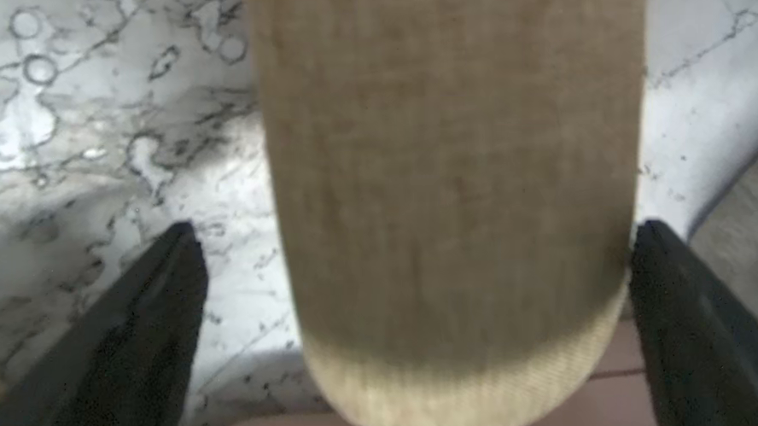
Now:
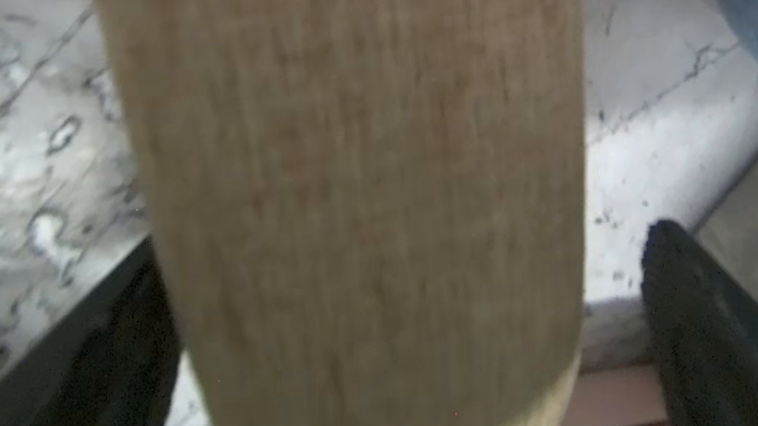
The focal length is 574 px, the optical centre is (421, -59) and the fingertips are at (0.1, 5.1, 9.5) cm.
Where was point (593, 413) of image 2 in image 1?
[627, 350]
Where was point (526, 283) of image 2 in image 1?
[587, 197]
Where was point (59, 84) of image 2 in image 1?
[163, 15]
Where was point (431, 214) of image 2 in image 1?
[510, 120]
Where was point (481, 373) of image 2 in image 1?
[543, 278]
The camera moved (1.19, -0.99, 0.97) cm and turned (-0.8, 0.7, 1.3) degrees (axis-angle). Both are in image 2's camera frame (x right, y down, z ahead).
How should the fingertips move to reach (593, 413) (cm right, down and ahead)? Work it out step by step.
In image 1: (627, 350)
Lens distortion: small
Without the rotation = (627, 350) rotated by (0.8, -0.7, -1.3) degrees = (626, 332)
Parallax in y = 332 − 413 = -81 px
Pixels from centre = 332 − (-59) = 391 px
Depth = (focal length × move down − pixels from centre × move ahead) ÷ parallax = (574 × (-0.99) − 391 × 0.97) ÷ (-81) = (-568.26 − 379.27) ÷ (-81) = -947.53 ÷ (-81) = 11.7 cm
Right of the camera ≈ 3.5 cm
Down from the camera ≈ 9.0 cm
From the fingertips = (right, down, depth) − fingertips = (3.5, 9.0, 11.7) − (0.1, 5.1, 9.5) = (3.4, 3.9, 2.2) cm
Between the fingers? no
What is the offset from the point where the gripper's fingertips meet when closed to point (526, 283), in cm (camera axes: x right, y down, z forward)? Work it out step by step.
In image 1: (587, 197)
Lens distortion: small
Without the rotation = (587, 197) rotated by (0.8, -0.7, -1.3) degrees = (584, 183)
Parallax in y = 183 − 283 = -100 px
Pixels from centre = 183 − (-59) = 242 px
Depth = (focal length × move down − pixels from centre × move ahead) ÷ parallax = (574 × (-0.99) − 242 × 0.97) ÷ (-100) = (-568.26 − 234.74) ÷ (-100) = -803 ÷ (-100) = 8.0 cm
Right of the camera ≈ 1.5 cm
Down from the camera ≈ 4.5 cm
From the fingertips = (right, down, depth) − fingertips = (1.5, 4.5, 8.0) − (0.1, 5.1, 9.5) = (1.4, -0.6, -1.5) cm
Between the fingers? maybe
